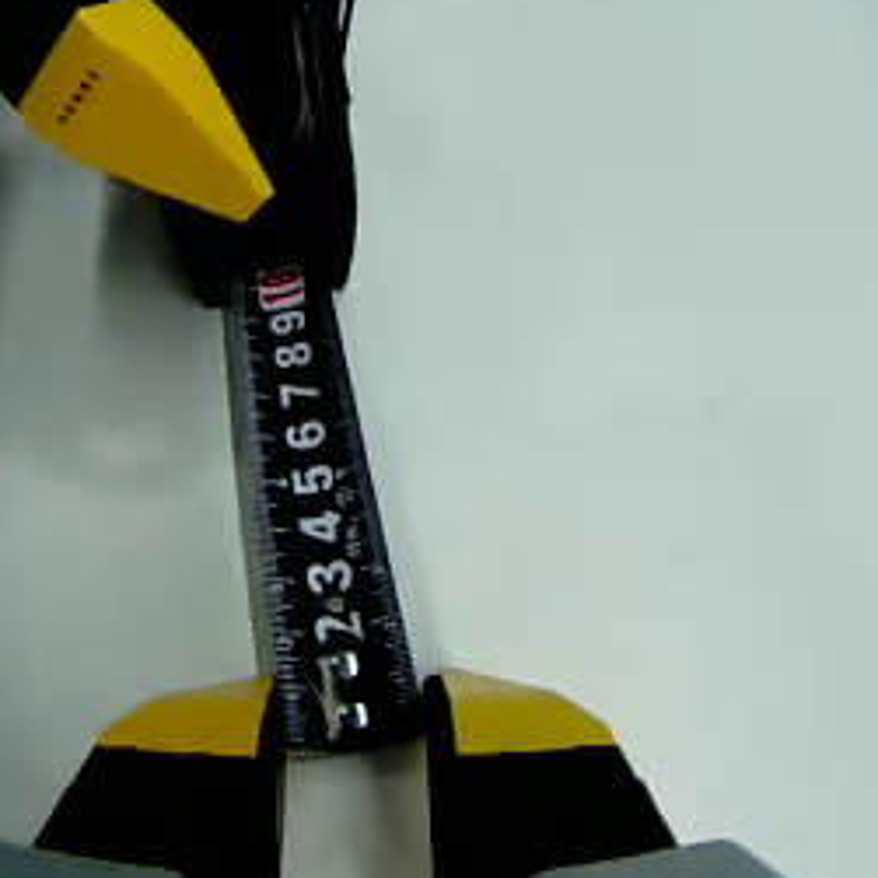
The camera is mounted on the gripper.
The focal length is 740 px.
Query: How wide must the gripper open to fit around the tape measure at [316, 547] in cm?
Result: 2.4 cm.
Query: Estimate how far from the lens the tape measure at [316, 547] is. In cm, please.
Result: 13.0 cm.
